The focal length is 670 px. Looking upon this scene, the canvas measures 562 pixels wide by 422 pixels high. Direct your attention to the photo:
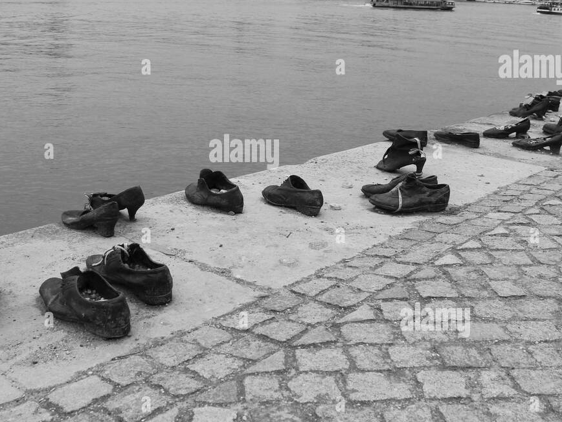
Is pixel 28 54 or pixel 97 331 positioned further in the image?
pixel 28 54

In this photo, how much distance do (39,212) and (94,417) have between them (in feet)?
15.2

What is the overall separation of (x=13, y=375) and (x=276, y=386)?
1.33 m

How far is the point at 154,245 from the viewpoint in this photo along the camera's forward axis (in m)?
5.23

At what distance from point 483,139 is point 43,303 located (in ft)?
24.5

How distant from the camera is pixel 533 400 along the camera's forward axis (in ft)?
10.9

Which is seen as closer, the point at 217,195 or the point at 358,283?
the point at 358,283

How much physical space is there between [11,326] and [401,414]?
223cm

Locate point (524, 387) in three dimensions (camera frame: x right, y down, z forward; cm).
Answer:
(121, 88, 344)

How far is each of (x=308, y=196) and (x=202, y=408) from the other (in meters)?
3.22

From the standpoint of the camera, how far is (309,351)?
3.72 metres

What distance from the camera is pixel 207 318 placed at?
4096 millimetres

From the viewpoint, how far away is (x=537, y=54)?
30.7 metres

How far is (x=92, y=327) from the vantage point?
3748 millimetres

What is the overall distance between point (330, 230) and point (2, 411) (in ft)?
10.8

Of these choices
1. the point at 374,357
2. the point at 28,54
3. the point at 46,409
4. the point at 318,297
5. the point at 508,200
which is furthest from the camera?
the point at 28,54

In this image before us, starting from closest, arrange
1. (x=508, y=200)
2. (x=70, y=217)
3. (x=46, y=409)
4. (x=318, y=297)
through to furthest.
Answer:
(x=46, y=409) < (x=318, y=297) < (x=70, y=217) < (x=508, y=200)

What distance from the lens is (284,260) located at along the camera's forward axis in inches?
200

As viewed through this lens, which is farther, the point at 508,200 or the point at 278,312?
the point at 508,200

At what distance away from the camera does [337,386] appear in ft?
11.1

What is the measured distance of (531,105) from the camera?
474 inches

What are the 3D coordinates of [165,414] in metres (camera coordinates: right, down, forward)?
(-0.53, 0.93, 3.08)

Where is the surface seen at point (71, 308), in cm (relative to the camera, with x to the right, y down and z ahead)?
(-121, 56, 383)
